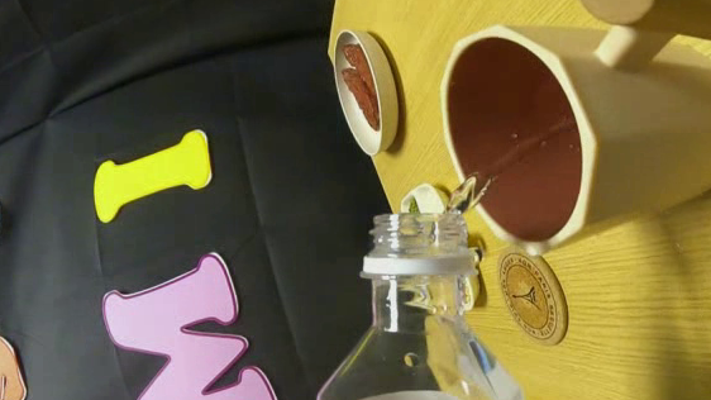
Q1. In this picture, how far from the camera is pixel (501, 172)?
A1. Looks like 0.157 metres.

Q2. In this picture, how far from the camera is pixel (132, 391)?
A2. Looks like 0.630 metres.

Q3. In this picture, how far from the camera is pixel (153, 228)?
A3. Looks like 0.773 metres.

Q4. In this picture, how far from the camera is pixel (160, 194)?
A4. Looks like 0.807 metres.

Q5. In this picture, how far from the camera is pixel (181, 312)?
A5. Looks like 0.696 metres.

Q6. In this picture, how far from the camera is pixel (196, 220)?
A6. Looks like 0.776 metres.

